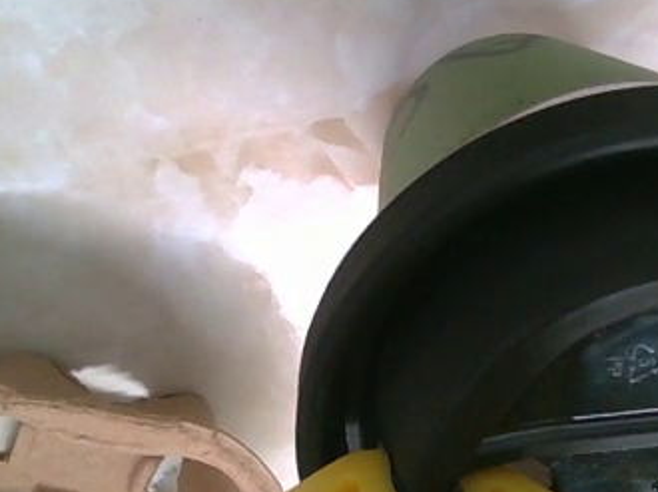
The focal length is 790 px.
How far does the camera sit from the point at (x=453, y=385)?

7.6 cm

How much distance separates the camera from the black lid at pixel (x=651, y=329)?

8.2 cm

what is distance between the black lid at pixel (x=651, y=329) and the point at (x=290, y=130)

13.7 cm

